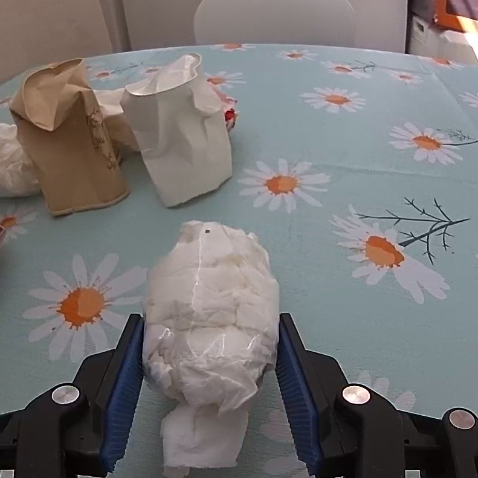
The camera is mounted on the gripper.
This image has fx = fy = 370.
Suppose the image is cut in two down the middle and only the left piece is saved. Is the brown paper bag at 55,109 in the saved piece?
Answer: Yes
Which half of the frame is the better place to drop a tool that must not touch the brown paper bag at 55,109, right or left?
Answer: Right
